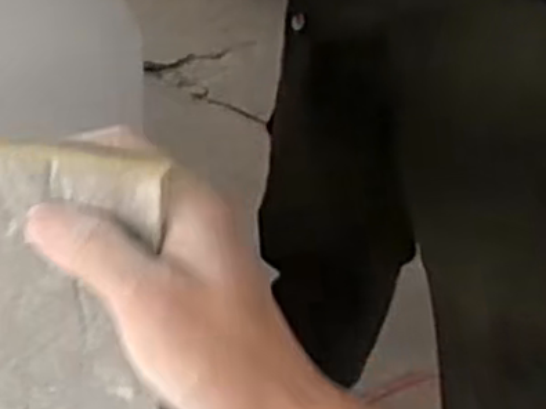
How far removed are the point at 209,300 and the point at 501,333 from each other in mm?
531

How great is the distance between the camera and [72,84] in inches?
23.28

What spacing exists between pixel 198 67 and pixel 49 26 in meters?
2.110

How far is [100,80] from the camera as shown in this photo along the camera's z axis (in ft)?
1.962

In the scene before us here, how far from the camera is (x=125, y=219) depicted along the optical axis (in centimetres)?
31.7

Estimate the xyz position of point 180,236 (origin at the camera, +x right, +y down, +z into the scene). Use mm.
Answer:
(-32, 11, 323)

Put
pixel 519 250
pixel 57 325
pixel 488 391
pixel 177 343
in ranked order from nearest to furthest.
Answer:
pixel 177 343, pixel 57 325, pixel 519 250, pixel 488 391

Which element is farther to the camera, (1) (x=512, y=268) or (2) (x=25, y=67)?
(1) (x=512, y=268)

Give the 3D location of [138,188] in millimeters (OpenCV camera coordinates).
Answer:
(-45, -5, 313)

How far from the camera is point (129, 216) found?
31.6 centimetres

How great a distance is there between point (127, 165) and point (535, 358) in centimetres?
57.5

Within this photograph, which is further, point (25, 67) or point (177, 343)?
point (25, 67)

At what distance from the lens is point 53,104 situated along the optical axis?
58.9cm

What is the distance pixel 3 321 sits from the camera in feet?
1.139

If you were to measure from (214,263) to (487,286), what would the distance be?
49.7cm

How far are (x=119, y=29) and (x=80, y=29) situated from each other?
26 millimetres

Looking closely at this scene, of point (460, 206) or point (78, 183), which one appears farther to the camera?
point (460, 206)

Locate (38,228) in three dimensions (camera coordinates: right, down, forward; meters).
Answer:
(-0.081, 0.009, 0.316)

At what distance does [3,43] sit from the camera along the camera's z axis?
22.15 inches

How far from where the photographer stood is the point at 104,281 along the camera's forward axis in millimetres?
304

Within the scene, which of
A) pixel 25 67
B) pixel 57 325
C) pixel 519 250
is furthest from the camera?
pixel 519 250

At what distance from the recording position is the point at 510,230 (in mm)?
743
